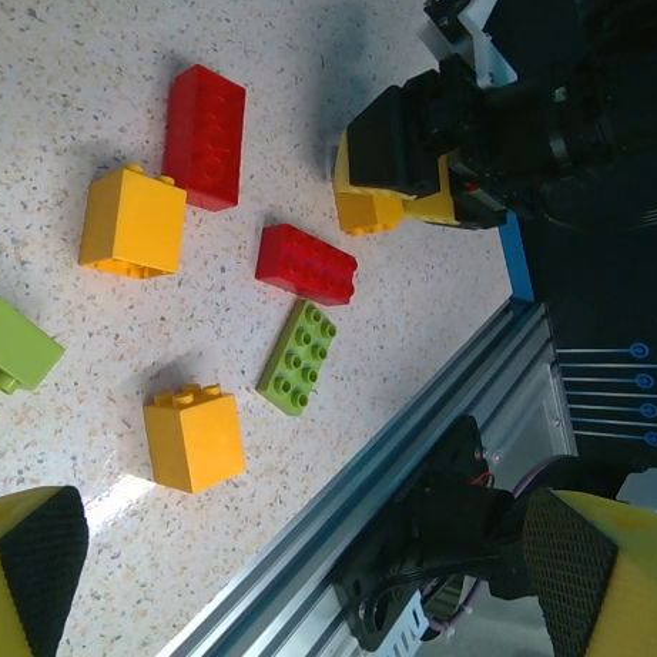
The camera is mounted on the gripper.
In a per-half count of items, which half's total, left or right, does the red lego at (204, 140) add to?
left
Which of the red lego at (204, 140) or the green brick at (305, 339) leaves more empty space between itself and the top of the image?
the green brick
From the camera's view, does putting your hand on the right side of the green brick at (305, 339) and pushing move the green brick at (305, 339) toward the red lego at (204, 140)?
yes
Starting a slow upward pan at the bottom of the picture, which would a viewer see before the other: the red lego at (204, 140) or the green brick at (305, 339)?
the green brick
